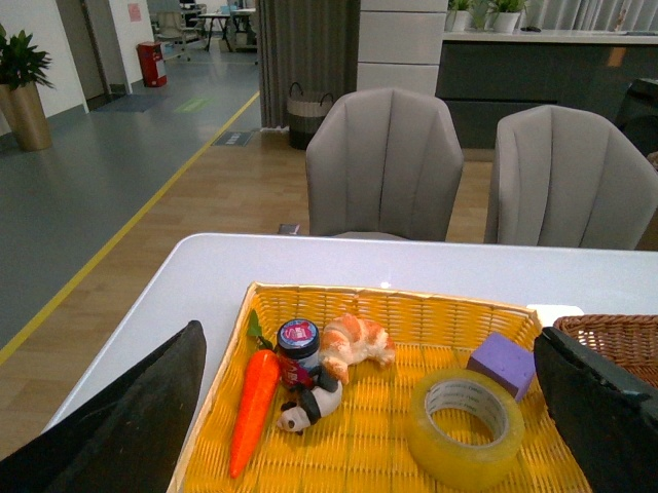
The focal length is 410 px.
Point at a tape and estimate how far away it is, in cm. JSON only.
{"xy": [463, 466], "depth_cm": 36.8}
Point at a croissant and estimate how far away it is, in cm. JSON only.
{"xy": [353, 339], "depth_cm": 49.0}
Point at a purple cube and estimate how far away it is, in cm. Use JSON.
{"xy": [501, 359], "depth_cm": 45.0}
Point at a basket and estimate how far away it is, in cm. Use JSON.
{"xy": [355, 451], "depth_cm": 42.0}
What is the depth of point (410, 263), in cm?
75.2
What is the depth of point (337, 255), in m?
0.773
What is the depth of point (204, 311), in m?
0.628
